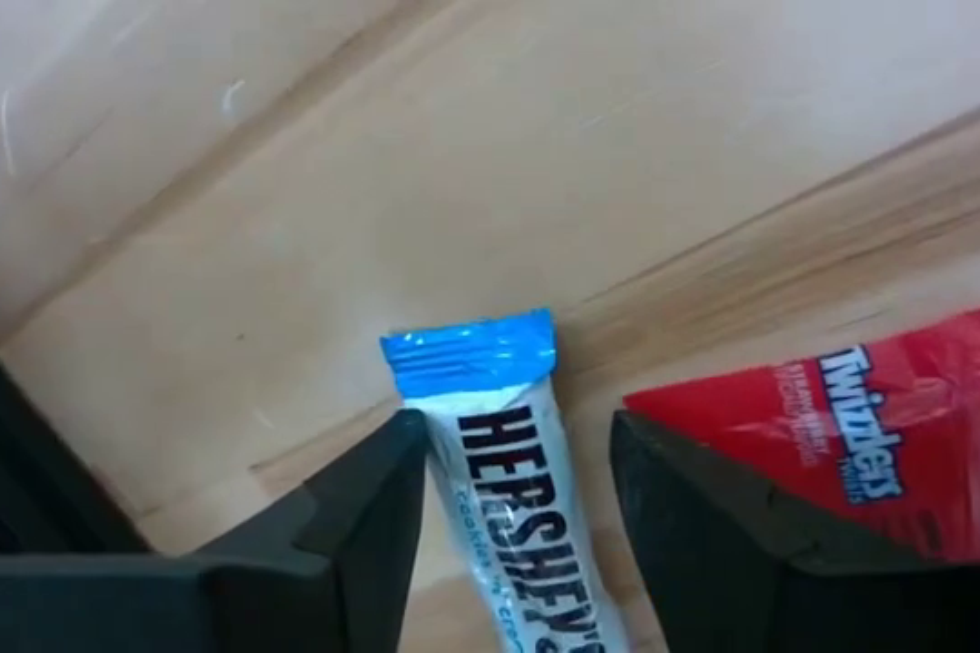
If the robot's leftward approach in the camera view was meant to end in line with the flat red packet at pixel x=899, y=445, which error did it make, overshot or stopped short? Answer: Overshot
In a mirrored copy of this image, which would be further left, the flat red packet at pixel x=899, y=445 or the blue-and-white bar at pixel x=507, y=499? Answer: The flat red packet
